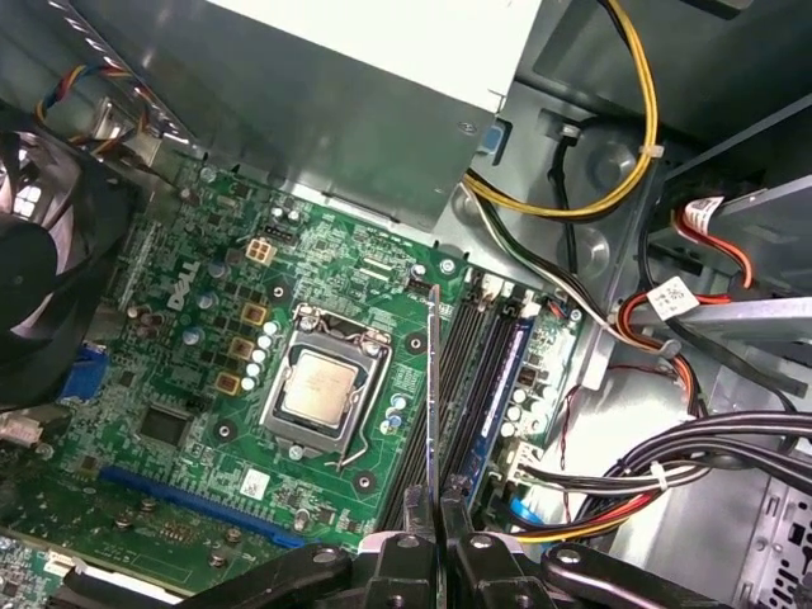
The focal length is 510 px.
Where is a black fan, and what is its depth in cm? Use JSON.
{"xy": [66, 208], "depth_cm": 17.7}
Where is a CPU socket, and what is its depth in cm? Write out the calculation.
Position in the image: (336, 358)
Endpoints: (303, 453), (348, 320)
Span in the image = √((348 − 303)² + (453 − 320)²) = 140 px
Actual span ≈ 7.1 cm
Depth = focal length × actual span / span in the image = 510 × 7.1 / 140 = 25.9 cm
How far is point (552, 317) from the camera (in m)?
0.27
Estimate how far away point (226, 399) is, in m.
0.26
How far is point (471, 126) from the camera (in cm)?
13.5
